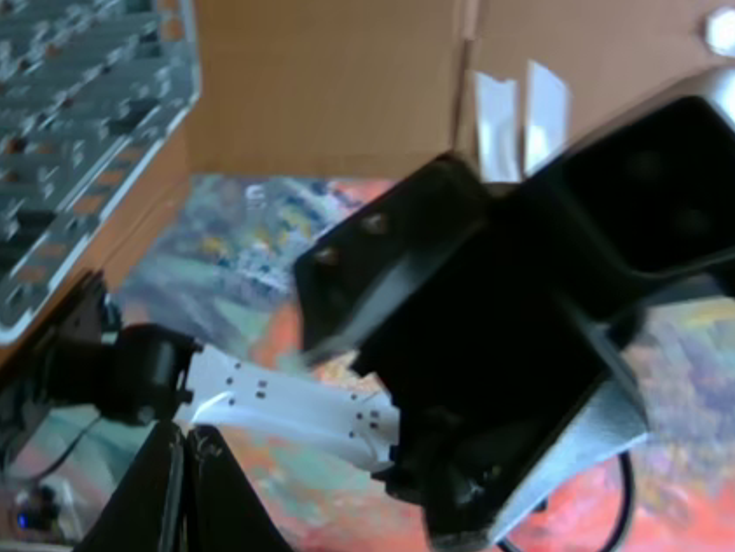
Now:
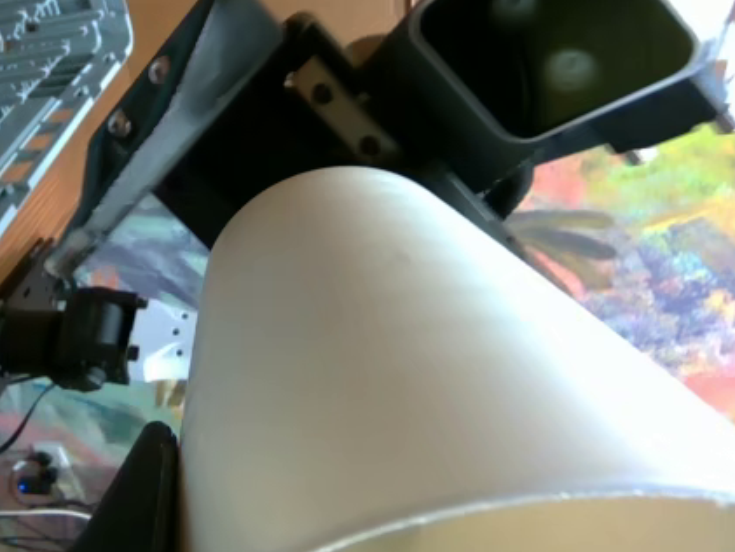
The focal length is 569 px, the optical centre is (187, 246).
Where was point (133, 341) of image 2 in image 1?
[188, 385]
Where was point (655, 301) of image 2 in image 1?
[696, 395]
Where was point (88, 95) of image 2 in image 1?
[156, 137]
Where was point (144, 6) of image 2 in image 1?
[206, 58]
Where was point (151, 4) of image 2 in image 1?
[213, 57]
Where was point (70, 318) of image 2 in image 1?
[125, 354]
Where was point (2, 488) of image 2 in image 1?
[1, 519]
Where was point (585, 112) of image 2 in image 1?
moved
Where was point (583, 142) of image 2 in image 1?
moved
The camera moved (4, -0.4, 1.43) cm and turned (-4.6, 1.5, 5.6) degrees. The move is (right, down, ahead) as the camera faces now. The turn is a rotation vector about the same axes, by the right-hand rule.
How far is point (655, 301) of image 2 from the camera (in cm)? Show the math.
In image 1: (696, 395)
Lens distortion: too large to triangulate
Estimated depth ≈ 91.4 cm
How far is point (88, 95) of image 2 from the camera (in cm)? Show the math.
In image 1: (156, 137)
Lens distortion: small
With the camera's turn undone = (156, 137) rotated by (4.6, -1.5, -5.6) degrees = (127, 93)
Shift in x = 127 - 88 = 39 px
Pixels from centre = 127 - 187 = -60 px
Depth = (focal length × move right - pixels from centre × move ahead) / shift = (569 × 4 - (-60) × 1.43) / 39 = (2276 - (-85.8)) / 39 = 2361.8 / 39 = 60.6 cm
